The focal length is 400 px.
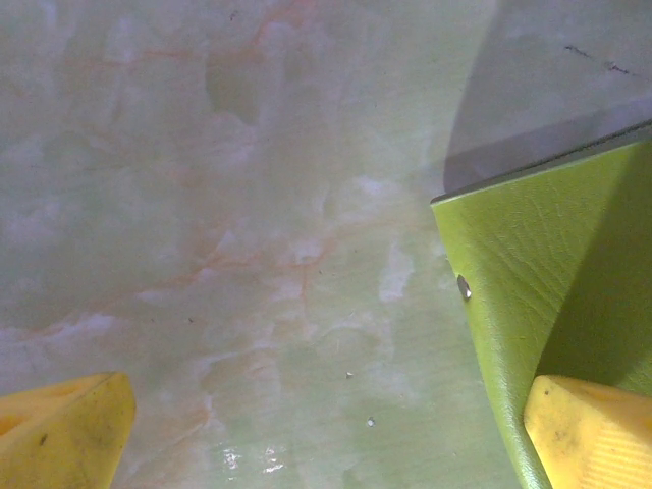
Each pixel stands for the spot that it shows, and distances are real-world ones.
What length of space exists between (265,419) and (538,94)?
4.41 inches

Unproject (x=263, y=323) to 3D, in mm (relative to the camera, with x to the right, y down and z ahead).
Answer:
(-16, 21, 105)

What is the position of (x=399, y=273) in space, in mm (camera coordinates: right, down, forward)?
(19, 8, 105)

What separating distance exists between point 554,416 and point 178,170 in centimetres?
10.6

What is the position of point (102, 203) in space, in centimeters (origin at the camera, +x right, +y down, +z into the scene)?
(-5.9, -1.1, 10.5)

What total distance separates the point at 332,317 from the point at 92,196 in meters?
0.07

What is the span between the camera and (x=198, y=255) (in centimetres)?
10.5

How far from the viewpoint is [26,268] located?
0.10 metres

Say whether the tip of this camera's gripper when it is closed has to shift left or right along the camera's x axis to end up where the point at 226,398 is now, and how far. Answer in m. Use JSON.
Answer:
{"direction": "left", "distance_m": 0.027}

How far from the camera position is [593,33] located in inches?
4.12

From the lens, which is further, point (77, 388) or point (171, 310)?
point (171, 310)

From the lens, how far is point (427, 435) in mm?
105

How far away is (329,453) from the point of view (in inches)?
4.15

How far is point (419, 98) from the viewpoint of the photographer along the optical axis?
0.10 m

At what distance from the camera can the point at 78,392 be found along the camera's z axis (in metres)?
0.08

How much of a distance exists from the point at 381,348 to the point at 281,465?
0.133ft

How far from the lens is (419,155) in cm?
10.5

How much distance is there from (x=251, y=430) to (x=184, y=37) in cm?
10.5

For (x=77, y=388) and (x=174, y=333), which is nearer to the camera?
(x=77, y=388)

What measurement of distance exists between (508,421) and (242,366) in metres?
0.07

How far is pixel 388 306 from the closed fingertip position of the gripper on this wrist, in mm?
23

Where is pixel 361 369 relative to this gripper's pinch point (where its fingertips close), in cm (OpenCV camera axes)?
(0.8, 0.3, 1.0)

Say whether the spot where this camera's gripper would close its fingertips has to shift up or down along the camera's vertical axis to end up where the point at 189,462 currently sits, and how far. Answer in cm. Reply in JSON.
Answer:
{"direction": "down", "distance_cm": 2.8}

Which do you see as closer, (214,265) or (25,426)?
(25,426)

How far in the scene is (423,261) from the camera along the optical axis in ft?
0.34
